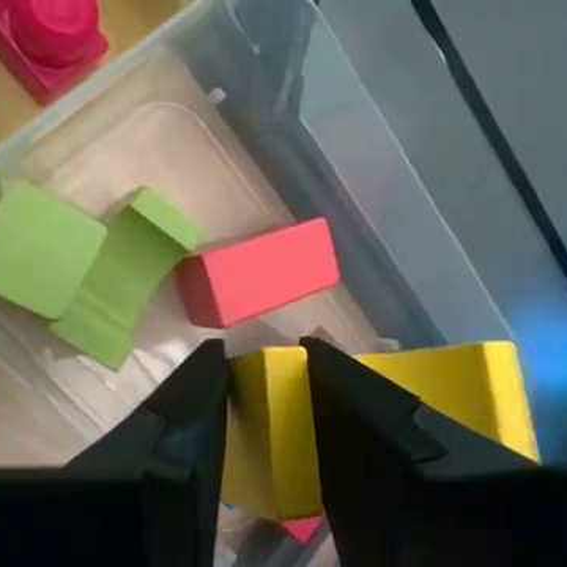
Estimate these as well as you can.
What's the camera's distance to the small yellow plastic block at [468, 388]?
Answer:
9.9 cm
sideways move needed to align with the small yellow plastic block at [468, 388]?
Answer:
4.0 cm to the right
